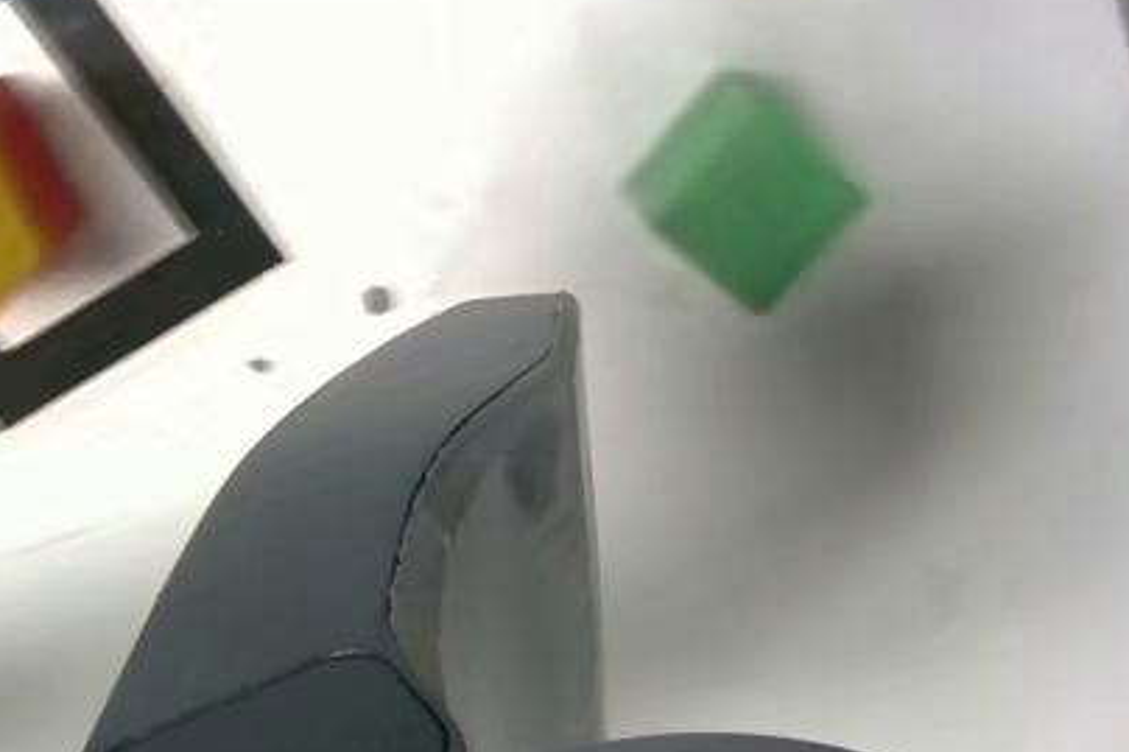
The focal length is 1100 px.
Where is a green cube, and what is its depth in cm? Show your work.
Position in the image: (739, 188)
Edges: (675, 123), (821, 253)
Size in pixels = sqrt((821 - 675)^2 + (253 - 123)^2) = 195 px
Real size: about 4.9 cm
Distance = focal length * real size / size in pixels = 1100 * 4.9 / 195 = 27.6 cm
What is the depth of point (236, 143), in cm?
27.8
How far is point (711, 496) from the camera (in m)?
0.345
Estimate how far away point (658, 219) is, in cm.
26.2
